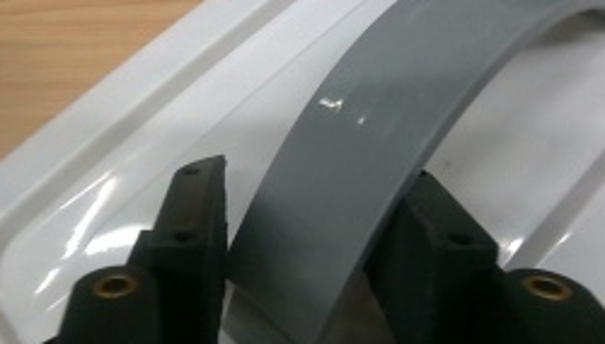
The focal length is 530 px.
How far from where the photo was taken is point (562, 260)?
123 mm

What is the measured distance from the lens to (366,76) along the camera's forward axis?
0.085m

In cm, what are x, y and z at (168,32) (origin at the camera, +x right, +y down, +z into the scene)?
(-4.3, -4.4, 16.3)

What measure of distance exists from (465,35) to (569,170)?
63 millimetres

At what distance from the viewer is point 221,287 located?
87 mm

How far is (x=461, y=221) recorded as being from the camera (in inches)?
3.14

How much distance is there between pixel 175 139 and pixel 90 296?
8.3cm

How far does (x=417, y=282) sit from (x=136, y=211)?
0.263ft

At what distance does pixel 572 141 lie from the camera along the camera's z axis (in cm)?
13.7

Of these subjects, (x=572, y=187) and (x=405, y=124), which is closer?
(x=405, y=124)

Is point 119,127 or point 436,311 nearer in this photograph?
point 436,311

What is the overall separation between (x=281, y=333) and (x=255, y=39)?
9.9 centimetres

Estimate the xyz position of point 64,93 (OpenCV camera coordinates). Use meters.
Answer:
(-0.073, -0.024, 0.154)

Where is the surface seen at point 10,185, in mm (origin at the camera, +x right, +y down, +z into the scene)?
(-81, 4, 138)

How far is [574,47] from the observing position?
0.152 metres

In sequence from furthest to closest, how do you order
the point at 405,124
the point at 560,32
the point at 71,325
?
the point at 560,32 → the point at 405,124 → the point at 71,325

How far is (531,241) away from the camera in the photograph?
12.5cm

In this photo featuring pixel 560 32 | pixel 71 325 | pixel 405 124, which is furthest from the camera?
pixel 560 32

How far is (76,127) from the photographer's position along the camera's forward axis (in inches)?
5.78

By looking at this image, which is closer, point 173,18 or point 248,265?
point 248,265

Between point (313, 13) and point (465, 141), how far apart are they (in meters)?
0.061

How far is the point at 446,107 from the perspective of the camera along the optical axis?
0.260ft

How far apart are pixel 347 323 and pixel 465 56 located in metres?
0.050
